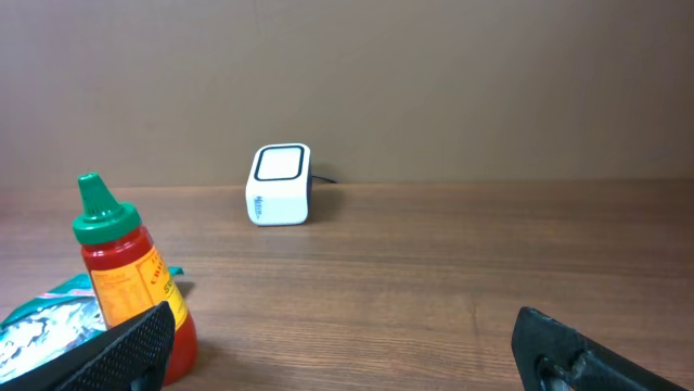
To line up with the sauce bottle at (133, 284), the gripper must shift left.
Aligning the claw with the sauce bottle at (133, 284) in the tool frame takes 6.3 inches to the left and 3.9 inches down.
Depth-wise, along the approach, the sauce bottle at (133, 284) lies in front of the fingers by 5.4 inches.
